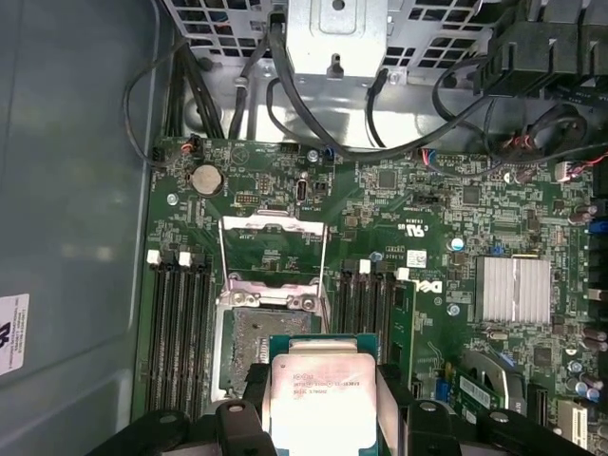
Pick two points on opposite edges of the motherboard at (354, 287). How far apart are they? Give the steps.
Physical size ≈ 30.0 cm
Edge pixels: (142, 277), (587, 299)
Apparent size = √((587 - 142)² + (299 - 277)²) = 446 px
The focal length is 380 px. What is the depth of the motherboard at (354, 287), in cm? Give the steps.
Depth = focal length × physical size / apparent size = 380 × 30.0 / 446 = 25.6 cm
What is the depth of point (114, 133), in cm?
21.3
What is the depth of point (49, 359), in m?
0.170
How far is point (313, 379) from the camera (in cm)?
15.4
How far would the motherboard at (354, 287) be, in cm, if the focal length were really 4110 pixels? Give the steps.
Depth = focal length × physical size / apparent size = 4110 × 30.0 / 446 = 276.5 cm
